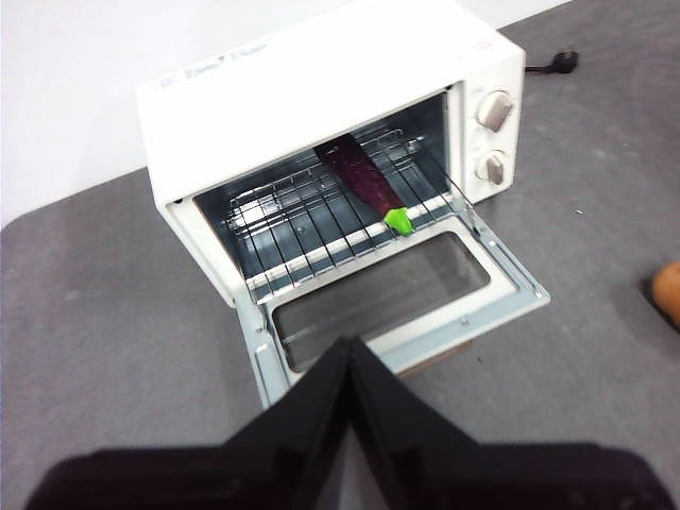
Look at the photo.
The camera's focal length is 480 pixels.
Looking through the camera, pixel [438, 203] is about 56cm away.
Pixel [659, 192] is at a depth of 56cm.
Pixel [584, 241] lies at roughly 54cm from the camera.
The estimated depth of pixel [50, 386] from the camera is 57cm.
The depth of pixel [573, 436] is 43cm.
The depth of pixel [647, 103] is 65cm.
